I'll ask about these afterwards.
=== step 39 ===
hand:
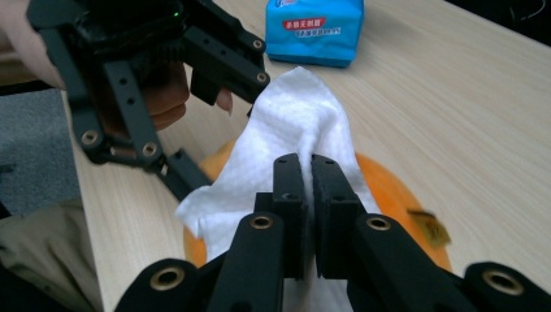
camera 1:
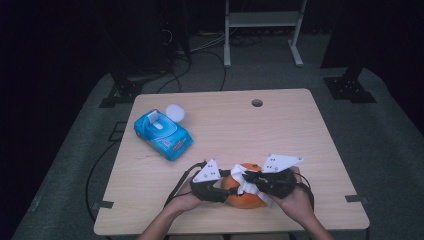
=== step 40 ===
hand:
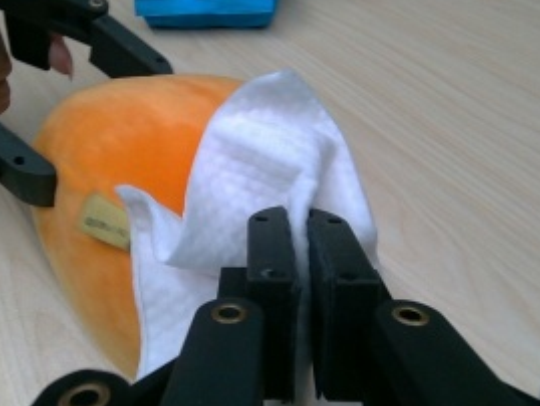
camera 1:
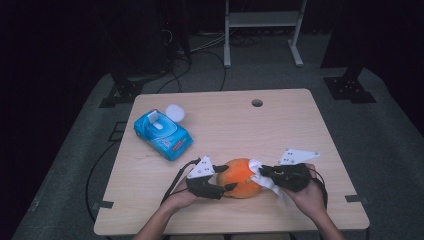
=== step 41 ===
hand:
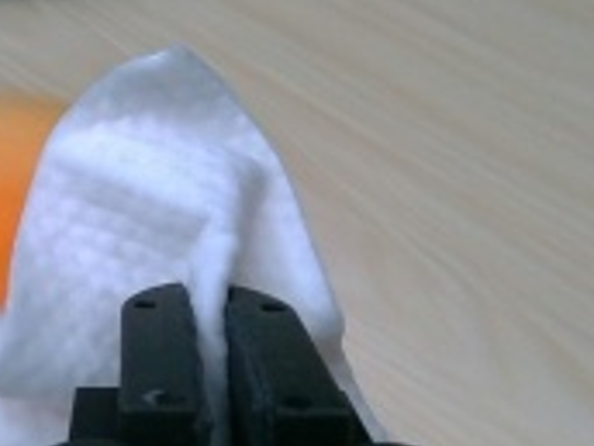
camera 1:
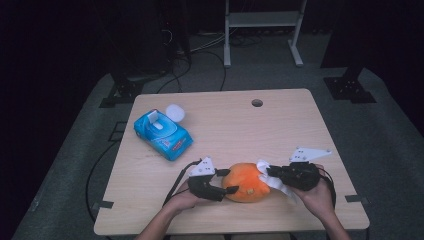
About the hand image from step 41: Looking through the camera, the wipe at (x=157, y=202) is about 132 millimeters away.
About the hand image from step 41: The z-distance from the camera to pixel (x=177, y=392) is 75 millimeters.
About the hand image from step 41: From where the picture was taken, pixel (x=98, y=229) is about 130 millimeters away.
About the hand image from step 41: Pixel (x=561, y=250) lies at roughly 259 millimeters from the camera.
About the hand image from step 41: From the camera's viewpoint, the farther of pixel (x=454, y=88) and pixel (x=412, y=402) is pixel (x=454, y=88).
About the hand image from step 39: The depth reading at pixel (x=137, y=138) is 114 millimeters.
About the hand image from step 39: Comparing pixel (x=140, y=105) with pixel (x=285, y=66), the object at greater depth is pixel (x=285, y=66).
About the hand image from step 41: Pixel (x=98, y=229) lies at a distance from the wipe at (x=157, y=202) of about 11 millimeters.
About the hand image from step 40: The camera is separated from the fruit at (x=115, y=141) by 131 millimeters.
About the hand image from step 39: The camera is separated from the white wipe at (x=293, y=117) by 133 millimeters.
